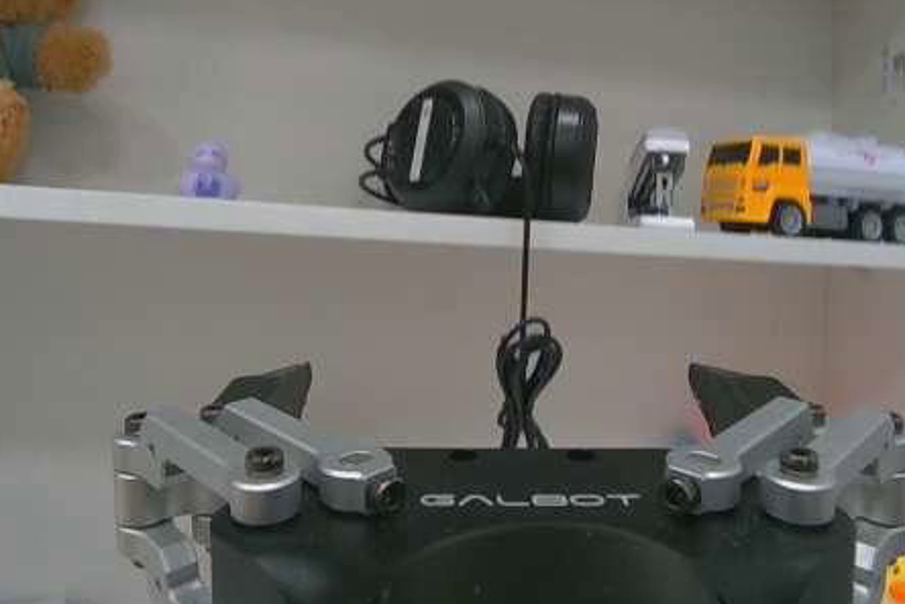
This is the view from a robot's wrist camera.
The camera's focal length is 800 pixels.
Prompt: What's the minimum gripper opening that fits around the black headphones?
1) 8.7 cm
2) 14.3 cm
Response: 1) 8.7 cm

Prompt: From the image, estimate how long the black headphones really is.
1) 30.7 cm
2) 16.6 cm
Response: 2) 16.6 cm

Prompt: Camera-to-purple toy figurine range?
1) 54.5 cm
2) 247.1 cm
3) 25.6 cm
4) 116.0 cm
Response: 1) 54.5 cm

